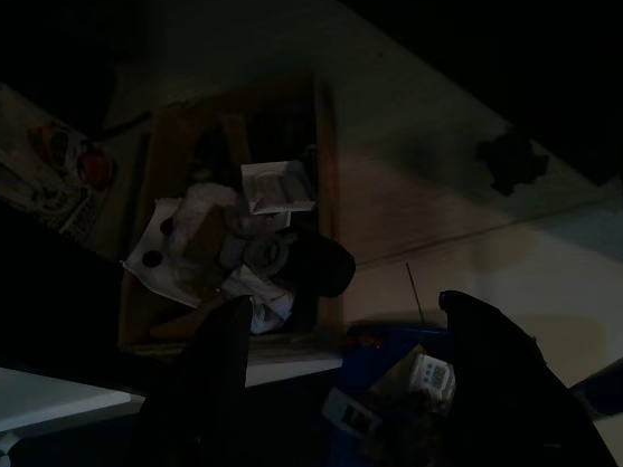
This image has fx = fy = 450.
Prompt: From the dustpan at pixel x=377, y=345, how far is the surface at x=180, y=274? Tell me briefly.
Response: It comes to 0.297 metres.

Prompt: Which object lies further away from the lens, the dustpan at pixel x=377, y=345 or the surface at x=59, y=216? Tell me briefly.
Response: The surface at x=59, y=216 is more distant.

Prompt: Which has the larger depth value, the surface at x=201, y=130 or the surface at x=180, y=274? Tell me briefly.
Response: The surface at x=201, y=130 is the more distant one.

